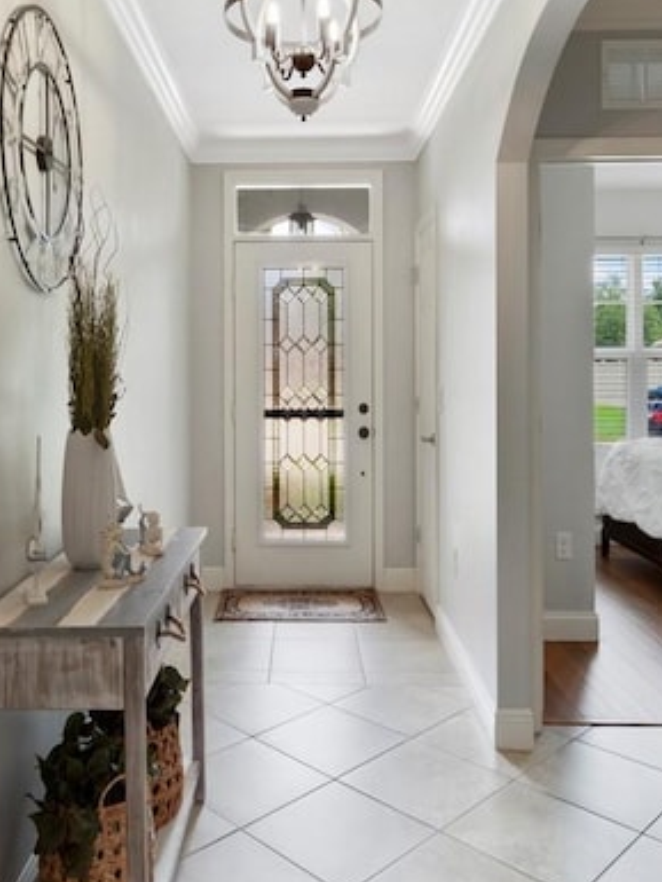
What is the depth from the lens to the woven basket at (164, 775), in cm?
226.2
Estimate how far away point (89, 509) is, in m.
2.029
